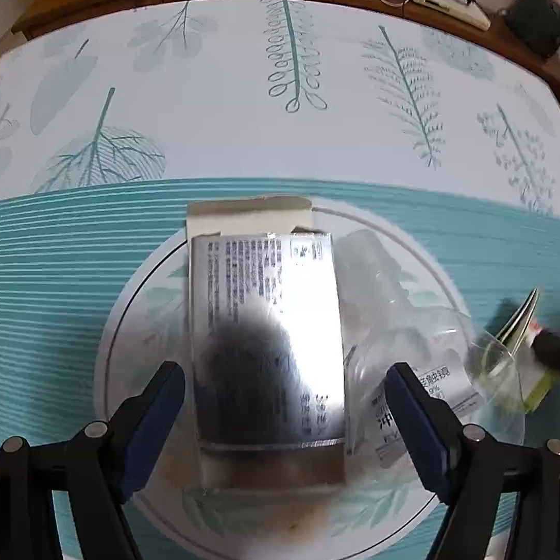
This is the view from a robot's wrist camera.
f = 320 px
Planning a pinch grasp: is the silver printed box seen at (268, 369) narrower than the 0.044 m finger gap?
no
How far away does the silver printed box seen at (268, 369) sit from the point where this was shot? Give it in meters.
approximately 0.118 m
